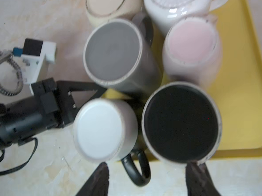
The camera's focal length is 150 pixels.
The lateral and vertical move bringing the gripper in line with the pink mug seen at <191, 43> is 49 mm right and 54 mm up.
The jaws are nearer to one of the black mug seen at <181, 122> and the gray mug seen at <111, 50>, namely the black mug.
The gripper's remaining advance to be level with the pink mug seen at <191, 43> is 94 mm.
